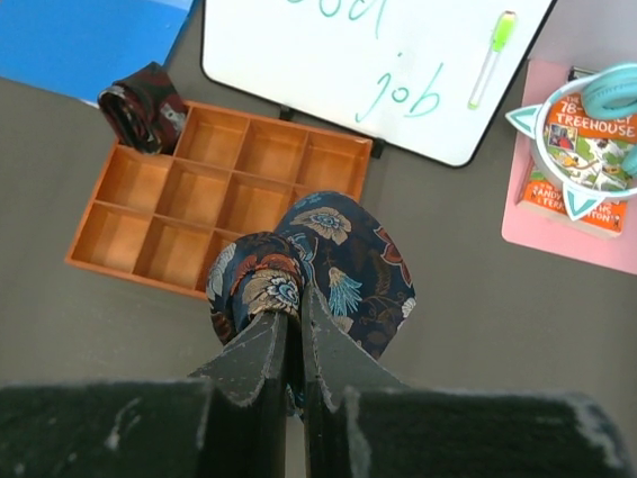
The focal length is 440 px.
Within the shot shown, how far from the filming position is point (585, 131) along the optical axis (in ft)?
2.08

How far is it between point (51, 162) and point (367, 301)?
0.64 m

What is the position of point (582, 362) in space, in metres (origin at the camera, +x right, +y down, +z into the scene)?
(0.341, 0.160, 0.573)

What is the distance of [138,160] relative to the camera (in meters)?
0.62

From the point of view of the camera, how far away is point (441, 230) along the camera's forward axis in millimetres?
620

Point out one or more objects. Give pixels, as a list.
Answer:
- floral tie (342, 262)

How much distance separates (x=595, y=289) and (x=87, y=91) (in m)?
0.80

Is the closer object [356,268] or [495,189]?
[356,268]

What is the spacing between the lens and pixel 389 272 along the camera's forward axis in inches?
7.80

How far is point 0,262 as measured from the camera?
0.60 metres

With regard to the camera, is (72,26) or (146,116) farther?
(72,26)

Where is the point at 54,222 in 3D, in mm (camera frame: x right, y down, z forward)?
(-376, -24, 615)

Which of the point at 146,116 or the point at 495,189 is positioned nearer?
the point at 146,116

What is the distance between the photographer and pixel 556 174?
0.59m

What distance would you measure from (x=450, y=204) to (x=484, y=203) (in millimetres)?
49

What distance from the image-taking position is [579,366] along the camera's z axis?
0.57 meters

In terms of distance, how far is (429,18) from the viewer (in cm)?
52.0

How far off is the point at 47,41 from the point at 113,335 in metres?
0.49
